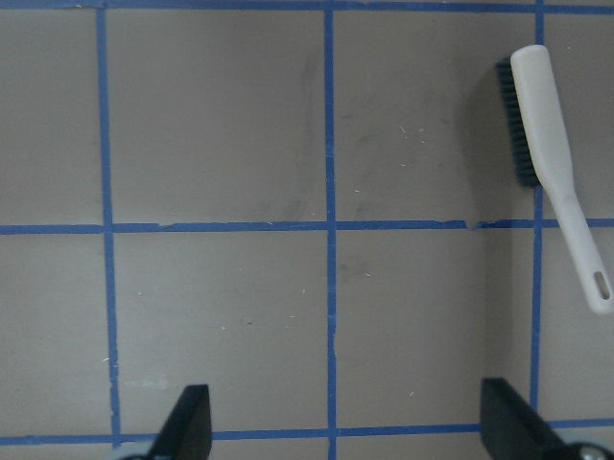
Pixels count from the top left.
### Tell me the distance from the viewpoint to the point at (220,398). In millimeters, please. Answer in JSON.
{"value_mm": 502}

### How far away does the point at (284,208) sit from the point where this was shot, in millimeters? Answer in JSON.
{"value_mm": 490}

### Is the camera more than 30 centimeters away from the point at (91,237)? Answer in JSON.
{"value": true}

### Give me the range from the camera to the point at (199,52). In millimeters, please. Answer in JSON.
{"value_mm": 474}

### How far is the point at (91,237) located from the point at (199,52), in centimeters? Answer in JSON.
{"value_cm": 23.1}

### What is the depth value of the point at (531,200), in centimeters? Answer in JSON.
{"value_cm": 50.2}

